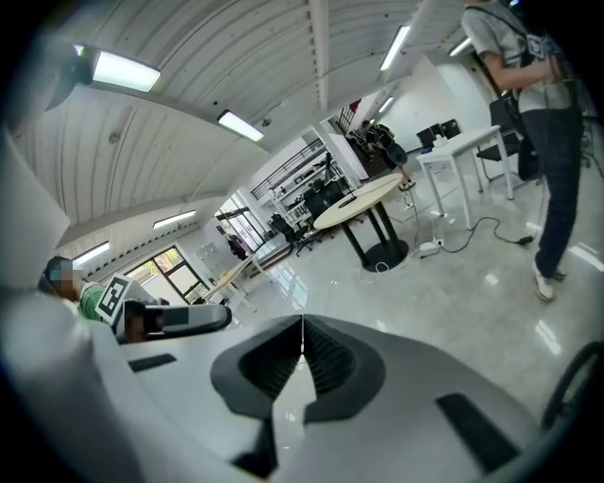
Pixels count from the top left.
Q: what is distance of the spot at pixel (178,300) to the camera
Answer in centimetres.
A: 317.6 cm
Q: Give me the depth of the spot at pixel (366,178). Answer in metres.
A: 5.158 m
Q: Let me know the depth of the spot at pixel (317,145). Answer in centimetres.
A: 771.7 cm
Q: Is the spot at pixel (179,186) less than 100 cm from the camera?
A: no
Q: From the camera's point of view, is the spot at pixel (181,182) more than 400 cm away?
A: no
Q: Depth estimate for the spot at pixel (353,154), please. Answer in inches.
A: 188.3 in
